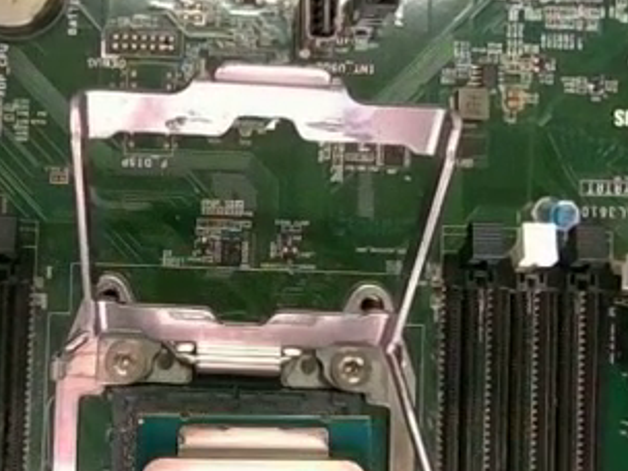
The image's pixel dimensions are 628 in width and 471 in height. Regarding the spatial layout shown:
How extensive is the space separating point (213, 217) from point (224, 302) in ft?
0.059

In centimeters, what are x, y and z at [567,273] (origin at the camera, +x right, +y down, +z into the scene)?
(5.1, 0.7, 17.5)

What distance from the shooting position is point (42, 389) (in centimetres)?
16.8

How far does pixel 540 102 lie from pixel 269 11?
6.2 cm

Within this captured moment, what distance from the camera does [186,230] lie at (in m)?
0.174

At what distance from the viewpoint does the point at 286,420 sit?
16.0 cm

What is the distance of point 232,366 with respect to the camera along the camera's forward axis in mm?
170

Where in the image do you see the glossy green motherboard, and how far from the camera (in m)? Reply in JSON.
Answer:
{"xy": [230, 228], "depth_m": 0.175}

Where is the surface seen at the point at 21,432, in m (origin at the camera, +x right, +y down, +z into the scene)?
(-0.061, 0.041, 0.167)

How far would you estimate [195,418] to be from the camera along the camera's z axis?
157 mm

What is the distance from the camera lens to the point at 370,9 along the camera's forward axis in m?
0.172

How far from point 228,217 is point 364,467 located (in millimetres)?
57

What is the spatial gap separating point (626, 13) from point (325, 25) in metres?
0.070

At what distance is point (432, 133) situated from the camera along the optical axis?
0.435 feet

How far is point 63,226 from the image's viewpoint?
16.9 cm
